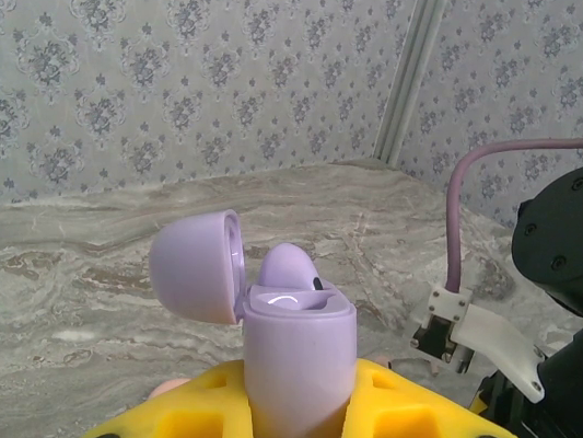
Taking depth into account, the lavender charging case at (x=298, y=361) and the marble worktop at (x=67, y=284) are 42 centimeters apart.
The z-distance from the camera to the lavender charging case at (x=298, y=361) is 7 centimeters.
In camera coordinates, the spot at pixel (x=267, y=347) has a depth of 7 centimeters.
